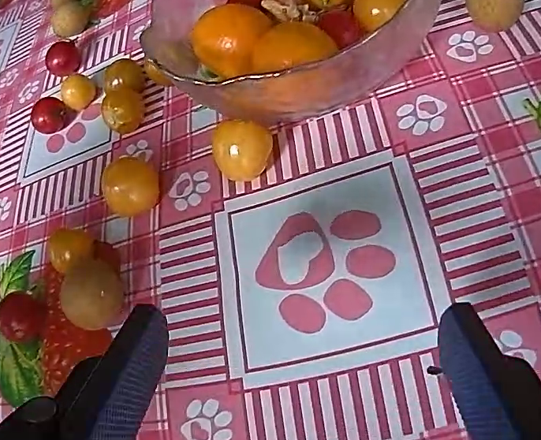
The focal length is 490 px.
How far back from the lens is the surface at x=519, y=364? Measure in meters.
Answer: 0.086
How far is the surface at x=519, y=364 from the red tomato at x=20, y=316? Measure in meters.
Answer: 0.187
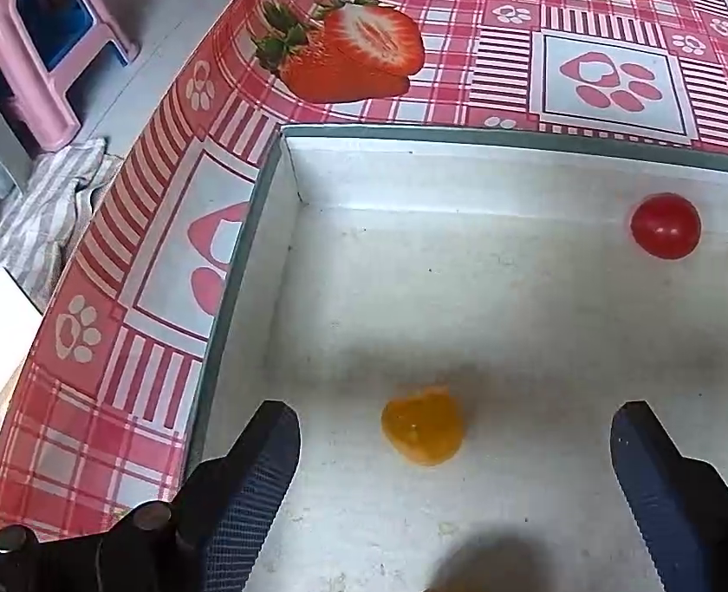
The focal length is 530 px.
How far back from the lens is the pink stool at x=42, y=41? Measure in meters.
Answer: 0.993
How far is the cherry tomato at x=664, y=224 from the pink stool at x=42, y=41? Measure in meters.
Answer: 1.335
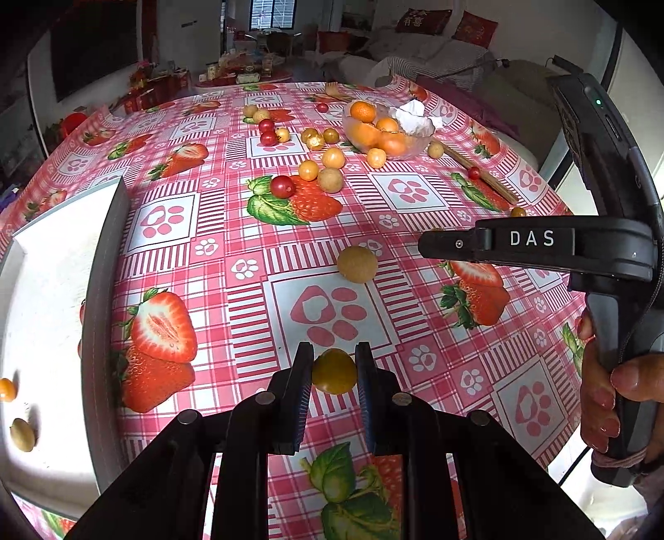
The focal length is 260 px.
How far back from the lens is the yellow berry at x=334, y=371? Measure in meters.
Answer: 0.110
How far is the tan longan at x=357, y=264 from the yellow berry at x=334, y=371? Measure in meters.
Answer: 0.078
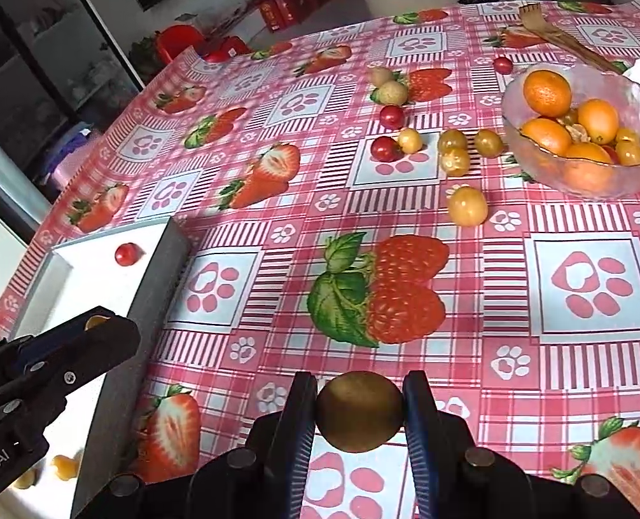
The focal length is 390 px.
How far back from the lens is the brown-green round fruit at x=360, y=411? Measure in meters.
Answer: 0.097
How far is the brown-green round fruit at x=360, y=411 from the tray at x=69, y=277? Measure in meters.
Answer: 0.418
